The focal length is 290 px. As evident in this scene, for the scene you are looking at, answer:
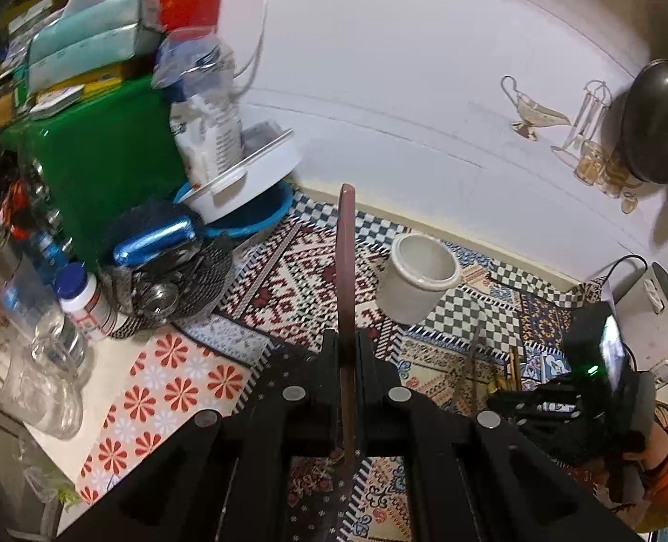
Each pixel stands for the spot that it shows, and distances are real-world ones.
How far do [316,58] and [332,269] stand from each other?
0.325m

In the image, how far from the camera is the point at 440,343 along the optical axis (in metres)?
0.361

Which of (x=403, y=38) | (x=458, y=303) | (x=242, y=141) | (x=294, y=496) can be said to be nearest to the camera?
(x=294, y=496)

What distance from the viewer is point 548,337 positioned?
15.54 inches

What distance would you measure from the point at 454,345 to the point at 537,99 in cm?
38.6

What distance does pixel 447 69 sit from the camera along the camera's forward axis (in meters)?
0.303

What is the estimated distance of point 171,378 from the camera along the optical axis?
267 millimetres

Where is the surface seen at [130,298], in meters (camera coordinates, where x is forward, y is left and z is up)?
(0.262, 0.229, -0.032)

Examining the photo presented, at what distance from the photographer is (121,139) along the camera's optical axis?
0.243 meters

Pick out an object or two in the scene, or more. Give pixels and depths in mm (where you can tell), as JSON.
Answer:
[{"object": "white ceramic holder", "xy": [418, 278], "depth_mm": 309}, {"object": "dark mesh basket", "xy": [170, 273]}, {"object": "patterned cloth", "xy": [291, 283], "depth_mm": 391}, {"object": "blue bowl", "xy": [254, 217], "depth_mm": 397}, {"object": "reddish-brown chopstick", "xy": [346, 264], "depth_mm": 106}, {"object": "dark pan", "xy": [660, 120]}]

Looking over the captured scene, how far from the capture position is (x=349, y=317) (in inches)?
4.22

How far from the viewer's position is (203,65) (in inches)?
9.90

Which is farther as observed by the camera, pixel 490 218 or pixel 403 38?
pixel 490 218

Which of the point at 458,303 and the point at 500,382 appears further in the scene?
the point at 458,303

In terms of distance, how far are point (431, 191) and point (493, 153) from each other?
4.91 inches

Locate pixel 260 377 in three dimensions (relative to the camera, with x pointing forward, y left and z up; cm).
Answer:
(29.4, 8.2, -11.7)

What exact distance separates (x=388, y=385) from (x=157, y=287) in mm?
299

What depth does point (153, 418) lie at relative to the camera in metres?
0.230
